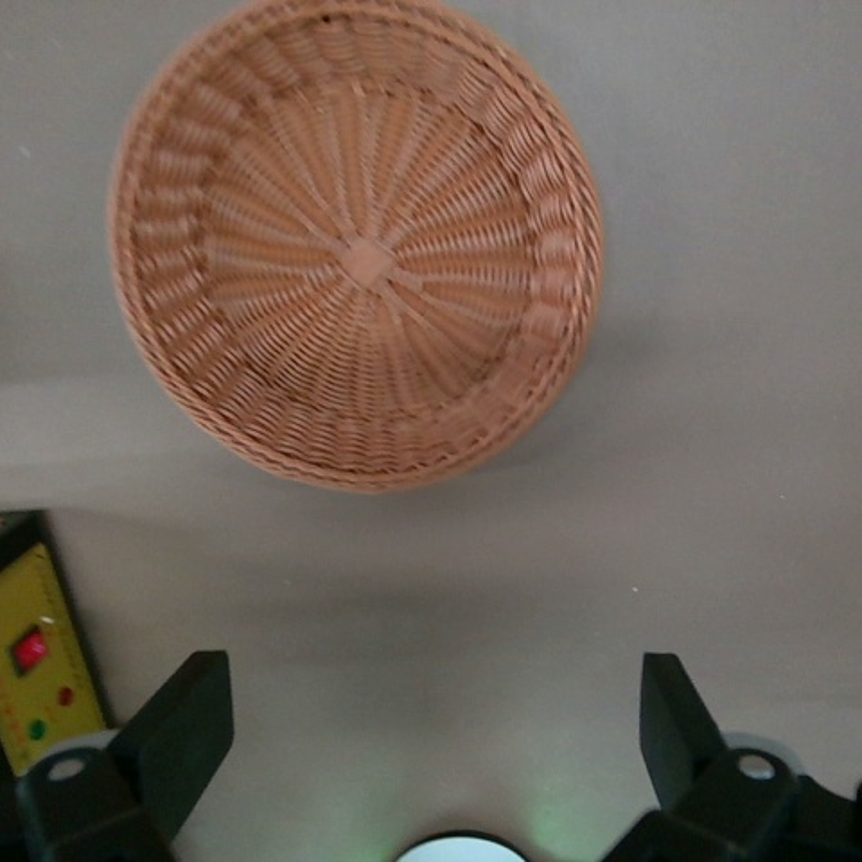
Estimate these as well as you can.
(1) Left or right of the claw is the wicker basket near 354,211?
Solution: Left, I think.
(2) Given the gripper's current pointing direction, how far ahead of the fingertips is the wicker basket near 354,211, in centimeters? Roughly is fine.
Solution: About 31 centimeters along the axis.
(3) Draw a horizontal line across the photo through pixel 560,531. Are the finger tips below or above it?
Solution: The finger tips appear below pixel 560,531 in the photo.
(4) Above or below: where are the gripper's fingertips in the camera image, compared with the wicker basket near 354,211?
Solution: In the camera image, the gripper's fingertips are below the wicker basket near 354,211.
